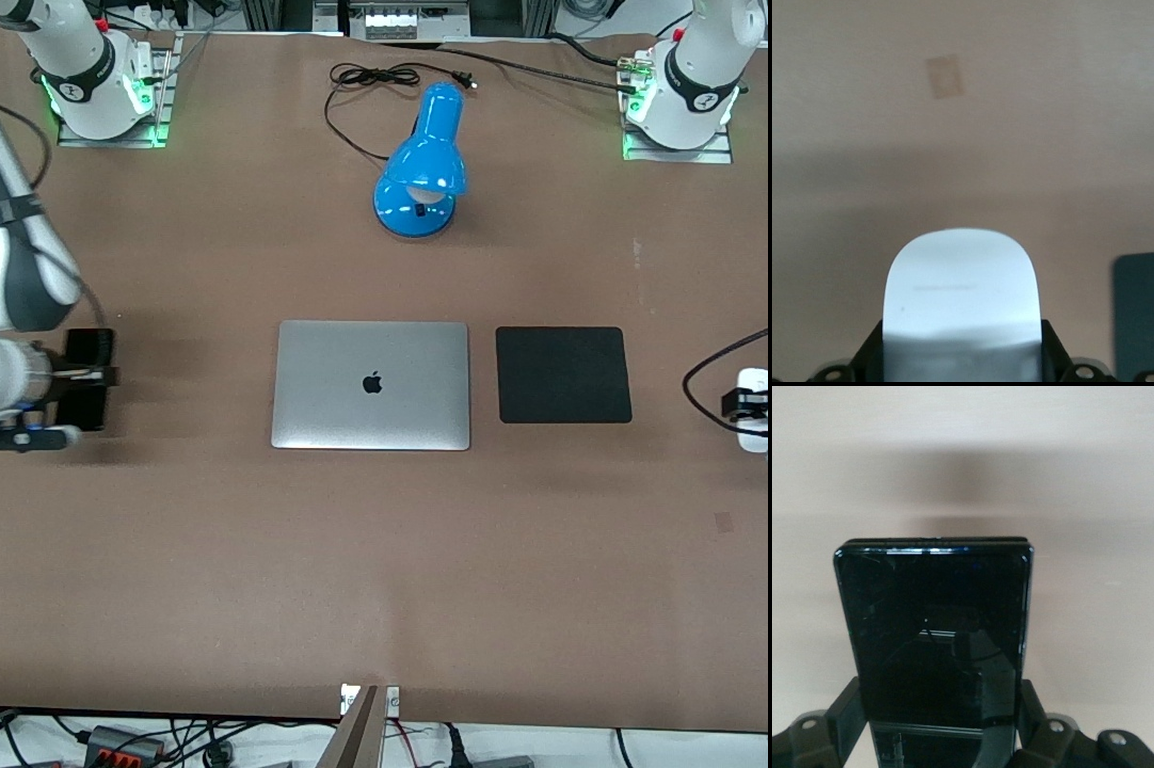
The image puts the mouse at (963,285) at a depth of 6 in.
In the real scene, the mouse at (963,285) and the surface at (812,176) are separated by 8 in, point to point.
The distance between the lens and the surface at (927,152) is 11 in.
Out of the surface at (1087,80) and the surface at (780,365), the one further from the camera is the surface at (780,365).
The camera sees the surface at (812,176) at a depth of 12 in.
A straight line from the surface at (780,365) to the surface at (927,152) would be 9 in long.
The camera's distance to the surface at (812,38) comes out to 11 in.
